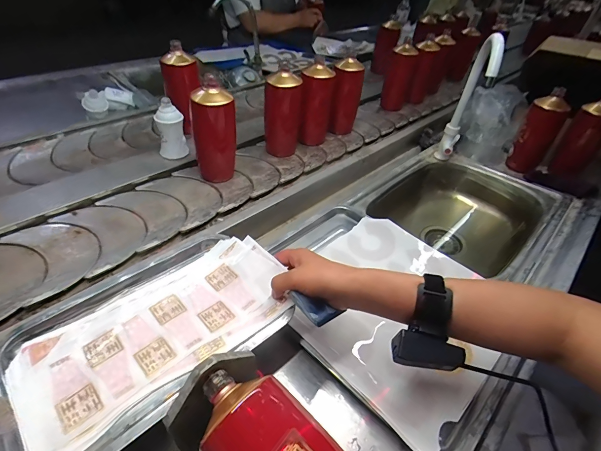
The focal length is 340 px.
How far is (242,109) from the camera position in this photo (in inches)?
37.48

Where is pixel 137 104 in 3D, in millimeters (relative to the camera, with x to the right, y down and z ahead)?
(-461, -343, 952)

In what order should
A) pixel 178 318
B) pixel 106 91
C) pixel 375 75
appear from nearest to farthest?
pixel 178 318 < pixel 106 91 < pixel 375 75

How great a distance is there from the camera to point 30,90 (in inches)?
40.61

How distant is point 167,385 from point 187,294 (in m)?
0.12

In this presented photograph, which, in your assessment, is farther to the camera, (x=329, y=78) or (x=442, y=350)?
(x=329, y=78)

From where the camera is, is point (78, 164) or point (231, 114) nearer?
point (231, 114)

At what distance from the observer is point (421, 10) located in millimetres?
1757

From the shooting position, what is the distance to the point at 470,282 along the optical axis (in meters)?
0.36

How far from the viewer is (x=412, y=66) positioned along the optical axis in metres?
0.99

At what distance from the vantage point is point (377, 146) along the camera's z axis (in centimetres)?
87.0

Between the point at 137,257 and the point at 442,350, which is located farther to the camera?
the point at 137,257

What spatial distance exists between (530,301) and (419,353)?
0.397 ft

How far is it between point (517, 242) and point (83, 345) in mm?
857

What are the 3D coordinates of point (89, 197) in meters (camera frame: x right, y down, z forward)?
(-0.395, -0.052, 0.627)

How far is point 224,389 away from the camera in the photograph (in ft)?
0.97

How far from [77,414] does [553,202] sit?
0.96 metres

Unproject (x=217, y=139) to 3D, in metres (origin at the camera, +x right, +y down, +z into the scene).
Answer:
(-0.164, -0.170, 0.662)

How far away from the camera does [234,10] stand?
1556mm

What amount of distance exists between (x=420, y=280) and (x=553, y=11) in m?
2.33

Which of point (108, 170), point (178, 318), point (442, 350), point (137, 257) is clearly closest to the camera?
point (442, 350)

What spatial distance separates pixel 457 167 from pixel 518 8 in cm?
187.1

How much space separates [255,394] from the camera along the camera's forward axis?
0.29 meters
